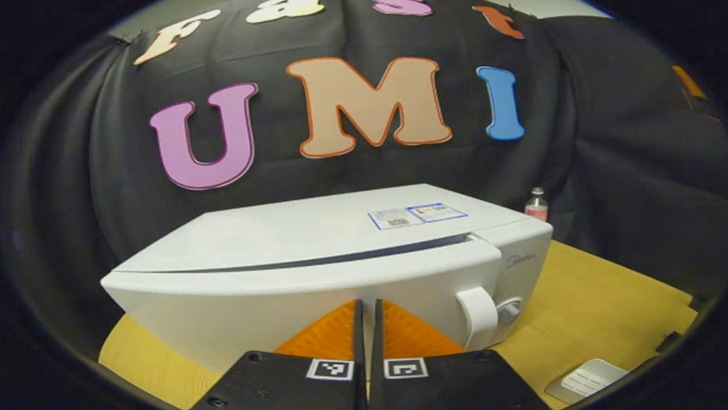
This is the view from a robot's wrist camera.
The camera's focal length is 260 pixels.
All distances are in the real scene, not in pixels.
The direct distance between the point at (505,100) and the point at (562,268) works out to 54 cm.
Seen from the camera, the point at (356,236) lies at a depth of 20 cm.
The point at (356,236) and the point at (385,94) are 48 cm apart.
Depth-wise, of the point at (385,94) and the point at (313,383), the nearer is the point at (313,383).
Measured point to point, the point at (418,157) and the point at (229,197) are 48 cm apart.
From the lens, the point at (562,268) is about 43 cm away.
The z-distance from the camera to the point at (229,197) is 54 cm.
